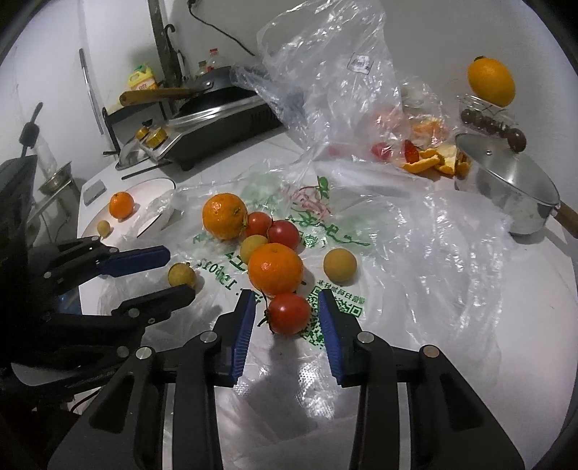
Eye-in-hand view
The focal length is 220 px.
> the large orange at (275, 268), width
(in cm) No need to be exact.
Roughly 4 centimetres.
> Please compute the straight-line distance between the white plate at (145, 191) and the red tomato at (281, 232). (in cm) No need to be exact.
Roughly 26 centimetres.
> Range to the white plate at (145, 191)? (in cm) No need to be exact.
Approximately 30 centimetres.
